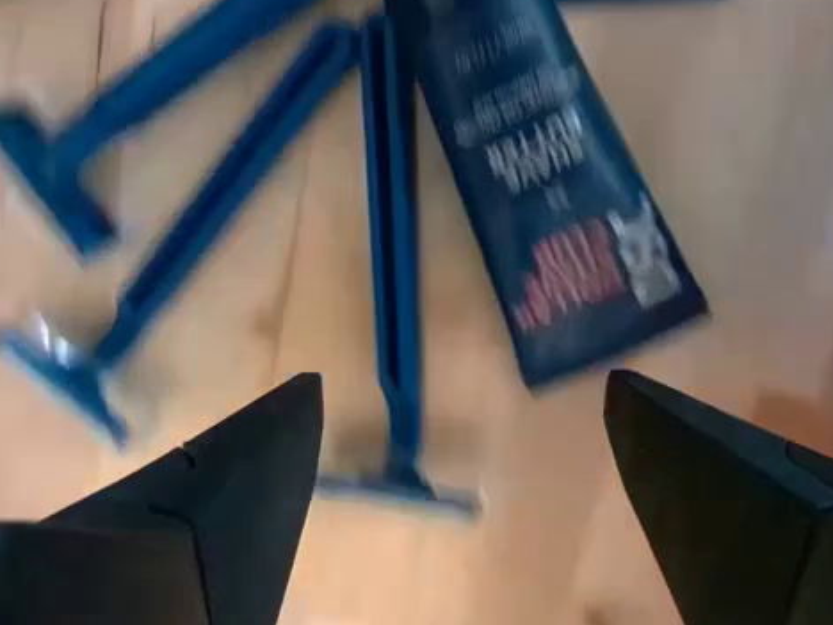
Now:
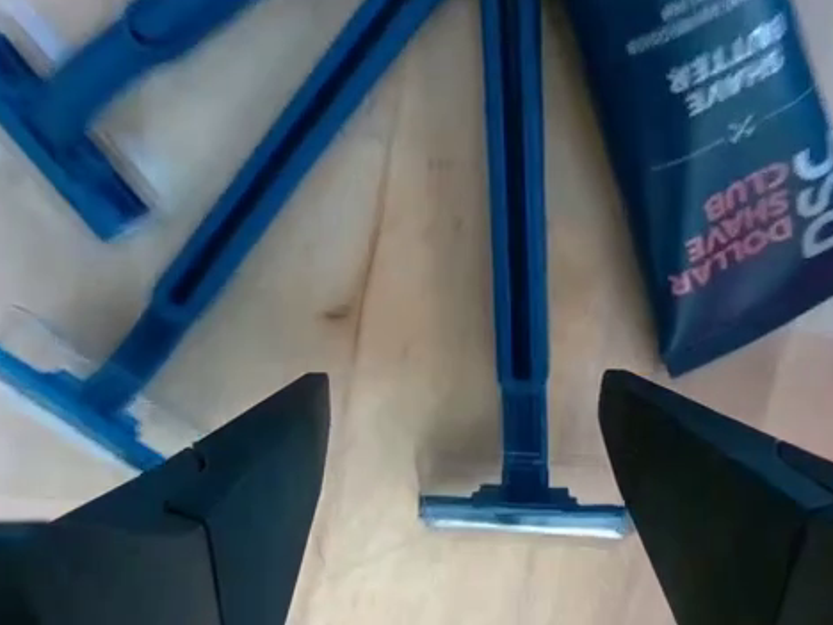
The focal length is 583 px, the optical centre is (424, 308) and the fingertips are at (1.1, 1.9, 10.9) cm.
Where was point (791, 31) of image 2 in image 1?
[596, 115]
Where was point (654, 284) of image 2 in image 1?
[508, 317]
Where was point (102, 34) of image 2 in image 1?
[85, 114]
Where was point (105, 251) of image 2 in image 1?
[89, 270]
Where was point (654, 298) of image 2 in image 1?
[511, 330]
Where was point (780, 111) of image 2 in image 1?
[590, 177]
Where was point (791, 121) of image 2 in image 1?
[602, 185]
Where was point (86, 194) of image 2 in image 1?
[77, 223]
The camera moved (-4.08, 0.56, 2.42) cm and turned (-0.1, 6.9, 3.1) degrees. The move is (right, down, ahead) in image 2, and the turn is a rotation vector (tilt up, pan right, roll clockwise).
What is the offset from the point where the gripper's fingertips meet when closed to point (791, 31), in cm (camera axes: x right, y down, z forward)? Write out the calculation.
In image 1: (596, 115)
Lens distortion: small
Corrected for the turn = (596, 115) rotated by (0.1, -6.9, -3.1) degrees = (512, 112)
Parallax in x = 512 - 791 = -279 px
Pixels from centre = 512 - 424 = 88 px
Depth = (focal length * move right - pixels from centre * move ahead) / parallax = (583 * (-4.08) - 88 * 2.42) / (-279) = (-2378.64 - 212.96) / (-279) = -2591.6 / (-279) = 9.3 cm
Right of the camera = (x - centre x) * depth / focal length = (791 - 424) * 9.3 / 583 = 5.9 cm
Down from the camera = (y - centre y) * depth / focal length = (31 - 308) * 9.3 / 583 = -4.4 cm
Offset = (right, down, depth) - fingertips = (5.9, -4.4, 9.3) - (1.1, 1.9, 10.9) = (4.8, -6.3, -1.6) cm
Between the fingers? no
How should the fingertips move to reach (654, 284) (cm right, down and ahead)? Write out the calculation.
In image 1: (508, 317)
Lens distortion: small
Corrected for the turn = (508, 317) rotated by (0.1, -6.9, -3.1) degrees = (438, 313)
Parallax in x = 438 - 654 = -216 px
Pixels from centre = 438 - 424 = 14 px
Depth = (focal length * move right - pixels from centre * move ahead) / parallax = (583 * (-4.08) - 14 * 2.42) / (-216) = (-2378.64 - 33.88) / (-216) = -2412.52 / (-216) = 11.2 cm
Right of the camera = (x - centre x) * depth / focal length = (654 - 424) * 11.2 / 583 = 4.4 cm
Down from the camera = (y - centre y) * depth / focal length = (284 - 308) * 11.2 / 583 = -0.5 cm
Offset = (right, down, depth) - fingertips = (4.4, -0.5, 11.2) - (1.1, 1.9, 10.9) = (3.3, -2.4, 0.3) cm
Between the fingers? no
